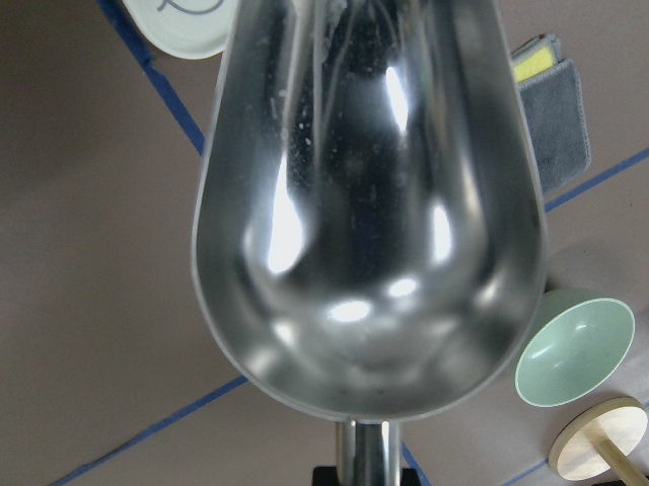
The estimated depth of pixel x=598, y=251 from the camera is 480 mm.
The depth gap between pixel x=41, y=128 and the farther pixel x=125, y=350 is 90 mm.
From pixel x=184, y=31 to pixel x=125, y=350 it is 251 mm.
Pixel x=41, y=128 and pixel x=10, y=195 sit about 52 mm from each other.
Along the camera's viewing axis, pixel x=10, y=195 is 306 mm out.
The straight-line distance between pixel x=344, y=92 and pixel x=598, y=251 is 440 mm.
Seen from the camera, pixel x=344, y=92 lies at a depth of 141 mm.
